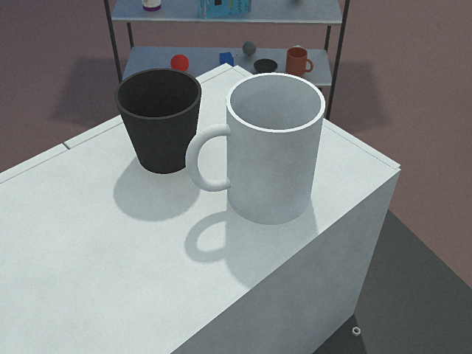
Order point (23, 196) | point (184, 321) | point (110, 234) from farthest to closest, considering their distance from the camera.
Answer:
1. point (23, 196)
2. point (110, 234)
3. point (184, 321)

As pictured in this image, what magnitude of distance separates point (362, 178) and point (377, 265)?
30.4 cm

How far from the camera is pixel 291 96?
430mm

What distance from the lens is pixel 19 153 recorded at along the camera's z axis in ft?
6.503

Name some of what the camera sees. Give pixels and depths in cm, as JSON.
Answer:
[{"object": "mug", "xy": [264, 155], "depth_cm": 38.5}]

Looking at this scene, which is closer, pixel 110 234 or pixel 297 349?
pixel 110 234

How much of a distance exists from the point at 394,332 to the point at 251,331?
0.302 metres

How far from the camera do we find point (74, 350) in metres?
0.360

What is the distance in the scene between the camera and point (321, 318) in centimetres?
58.8

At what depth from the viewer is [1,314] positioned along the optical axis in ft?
1.246

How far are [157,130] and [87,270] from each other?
12.9 cm

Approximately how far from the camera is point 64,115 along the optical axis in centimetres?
215.0

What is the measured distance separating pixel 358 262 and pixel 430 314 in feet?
0.649

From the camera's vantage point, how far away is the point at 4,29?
265.3cm

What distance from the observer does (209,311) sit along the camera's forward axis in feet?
1.255

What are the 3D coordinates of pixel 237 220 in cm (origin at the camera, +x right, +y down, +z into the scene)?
(0.2, 3.9, 44.6)

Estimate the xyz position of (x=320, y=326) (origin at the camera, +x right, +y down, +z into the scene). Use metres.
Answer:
(0.101, 0.178, 0.603)

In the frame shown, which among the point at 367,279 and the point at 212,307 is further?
the point at 367,279
